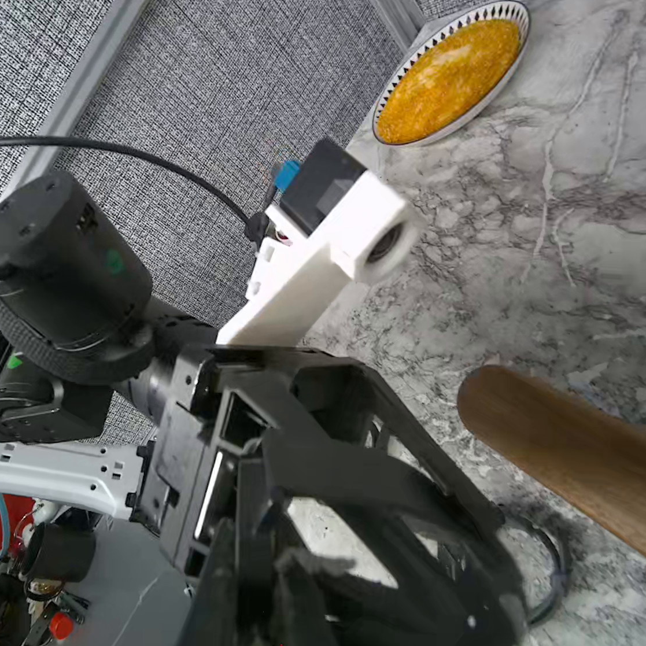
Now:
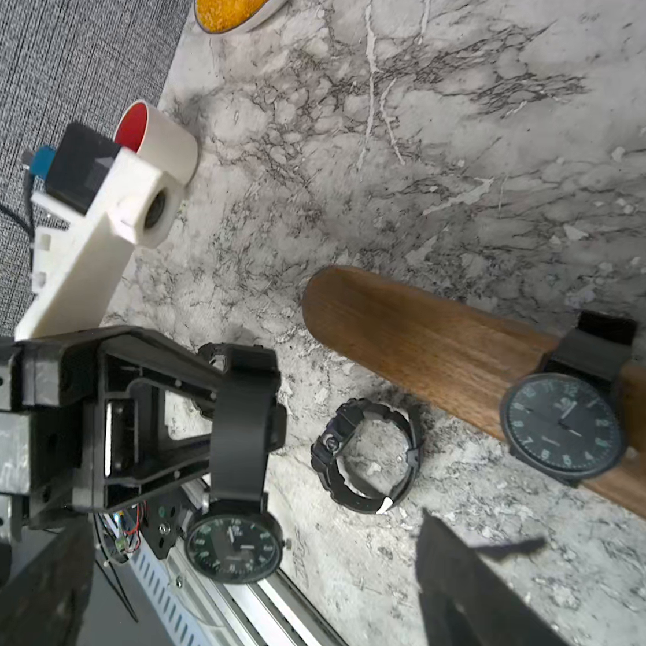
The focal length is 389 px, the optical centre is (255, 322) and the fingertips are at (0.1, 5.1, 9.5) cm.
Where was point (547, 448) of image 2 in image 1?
out of view
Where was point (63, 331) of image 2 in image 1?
[266, 344]
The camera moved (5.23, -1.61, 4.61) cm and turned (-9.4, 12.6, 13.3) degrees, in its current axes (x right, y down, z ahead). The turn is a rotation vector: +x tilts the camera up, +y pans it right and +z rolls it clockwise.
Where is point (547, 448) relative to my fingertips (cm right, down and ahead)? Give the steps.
Match in image 1: out of view, so can't triangulate
Estimated depth ≈ 16.1 cm
Right of the camera ≈ 12.1 cm
Down from the camera ≈ 4.9 cm
Offset = (right, down, depth) - fingertips = (12.1, 4.9, 16.1) - (0.1, 5.1, 9.5) = (12.0, -0.2, 6.6) cm
Between the fingers? no
